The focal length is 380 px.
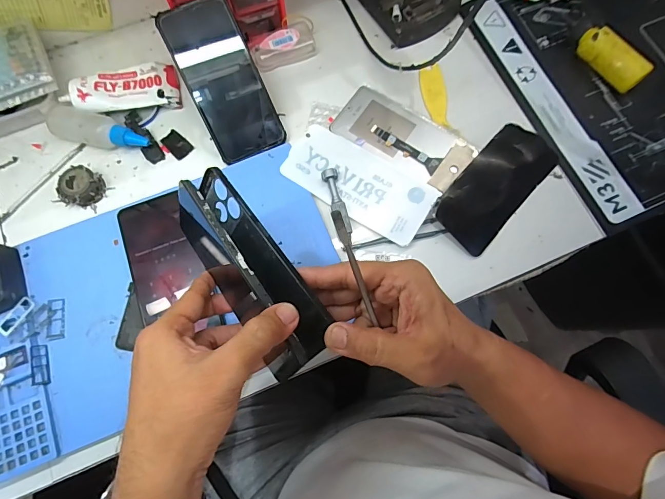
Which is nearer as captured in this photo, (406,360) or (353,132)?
(406,360)

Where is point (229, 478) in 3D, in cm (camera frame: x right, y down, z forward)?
(-13.2, 29.4, 48.7)

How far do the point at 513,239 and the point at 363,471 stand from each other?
28.1 cm

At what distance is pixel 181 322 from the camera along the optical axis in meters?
0.262

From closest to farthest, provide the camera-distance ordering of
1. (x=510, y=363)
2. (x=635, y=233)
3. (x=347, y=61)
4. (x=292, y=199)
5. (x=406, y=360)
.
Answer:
(x=406, y=360)
(x=510, y=363)
(x=292, y=199)
(x=347, y=61)
(x=635, y=233)

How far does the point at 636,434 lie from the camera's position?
0.310m

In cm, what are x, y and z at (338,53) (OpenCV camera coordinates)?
(0.8, -24.7, 47.7)

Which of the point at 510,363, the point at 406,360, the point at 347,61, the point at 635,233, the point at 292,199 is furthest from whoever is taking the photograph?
the point at 635,233

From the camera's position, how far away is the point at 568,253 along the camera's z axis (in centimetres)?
40.8

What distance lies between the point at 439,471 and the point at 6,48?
0.618m

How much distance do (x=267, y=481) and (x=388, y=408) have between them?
0.583 ft

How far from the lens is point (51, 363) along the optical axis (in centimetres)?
37.1

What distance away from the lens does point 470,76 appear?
0.475m

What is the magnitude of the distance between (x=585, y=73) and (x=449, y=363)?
439mm

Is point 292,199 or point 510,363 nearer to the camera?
point 510,363

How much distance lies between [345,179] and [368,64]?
6.28 inches

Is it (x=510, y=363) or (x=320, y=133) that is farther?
(x=320, y=133)

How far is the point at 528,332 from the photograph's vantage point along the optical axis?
1.140m

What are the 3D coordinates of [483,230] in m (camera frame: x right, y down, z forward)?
(0.163, -0.021, 0.408)

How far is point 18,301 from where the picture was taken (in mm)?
380

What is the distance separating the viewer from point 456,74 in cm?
47.6

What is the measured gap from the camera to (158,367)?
0.232 meters

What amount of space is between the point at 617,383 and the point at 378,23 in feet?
1.738
